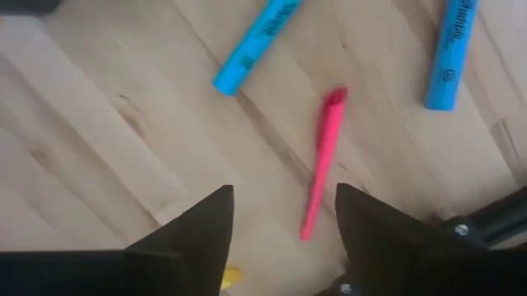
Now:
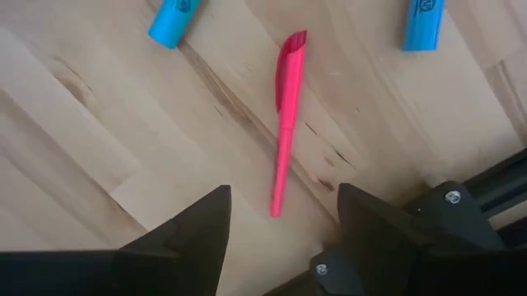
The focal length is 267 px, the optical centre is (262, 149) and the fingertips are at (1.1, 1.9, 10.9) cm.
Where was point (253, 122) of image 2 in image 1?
[293, 160]
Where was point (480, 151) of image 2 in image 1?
[481, 189]
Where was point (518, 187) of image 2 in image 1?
[516, 222]
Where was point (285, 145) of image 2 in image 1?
[320, 181]
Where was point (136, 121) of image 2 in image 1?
[188, 154]
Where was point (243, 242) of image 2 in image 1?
[273, 261]
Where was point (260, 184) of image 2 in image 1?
[294, 212]
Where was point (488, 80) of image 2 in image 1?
[492, 134]
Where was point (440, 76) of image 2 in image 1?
[453, 129]
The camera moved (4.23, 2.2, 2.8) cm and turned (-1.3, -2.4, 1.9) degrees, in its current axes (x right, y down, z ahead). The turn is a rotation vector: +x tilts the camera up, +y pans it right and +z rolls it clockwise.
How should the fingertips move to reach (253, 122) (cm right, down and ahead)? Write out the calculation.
Match in image 1: (293, 160)
Lens distortion: small
With the camera's turn undone = (293, 160) rotated by (1.3, 2.4, -1.9) degrees = (305, 153)
Parallax in x = 305 - 253 = 52 px
Pixels from centre = 305 - 262 = 43 px
Depth = (focal length × move right - pixels from centre × move ahead) / parallax = (267 × 4.23 - 43 × 2.8) / 52 = (1129.41 - 120.4) / 52 = 1009.01 / 52 = 19.4 cm
Right of the camera = (x - centre x) × depth / focal length = (253 - 262) × 19.4 / 267 = -0.7 cm
Down from the camera = (y - centre y) × depth / focal length = (122 - 149) × 19.4 / 267 = -2.0 cm
Offset = (right, down, depth) - fingertips = (-0.7, -2.0, 19.4) - (1.1, 1.9, 10.9) = (-1.8, -3.9, 8.5) cm
Between the fingers? no
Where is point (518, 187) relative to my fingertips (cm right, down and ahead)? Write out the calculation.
Match in image 1: (516, 222)
Lens distortion: small
With the camera's turn undone = (516, 222) rotated by (1.3, 2.4, -1.9) degrees = (539, 210)
Parallax in y = 210 - 187 = 23 px
Pixels from centre = 210 - 149 = 61 px
Depth = (focal length × move down - pixels from centre × move ahead) / parallax = (267 × 2.2 - 61 × 2.8) / 23 = (587.4 - 170.8) / 23 = 416.6 / 23 = 18.1 cm
Right of the camera ≈ 17.6 cm
Down from the camera ≈ 2.6 cm
Offset = (right, down, depth) - fingertips = (17.6, 2.6, 18.1) - (1.1, 1.9, 10.9) = (16.5, 0.7, 7.2) cm
Between the fingers? no
